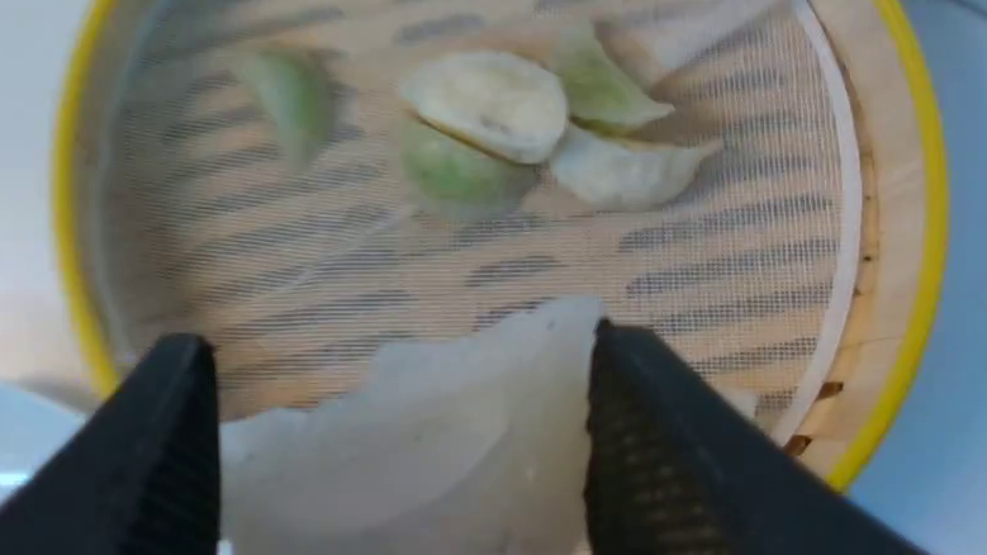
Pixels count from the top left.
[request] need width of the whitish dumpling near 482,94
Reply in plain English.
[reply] The breadth of the whitish dumpling near 482,94 is about 30 mm.
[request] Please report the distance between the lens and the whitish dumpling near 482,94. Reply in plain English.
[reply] The camera's distance to the whitish dumpling near 482,94 comes out to 354 mm.
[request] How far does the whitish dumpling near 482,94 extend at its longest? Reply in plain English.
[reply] In real life, the whitish dumpling near 482,94 is about 50 mm long.
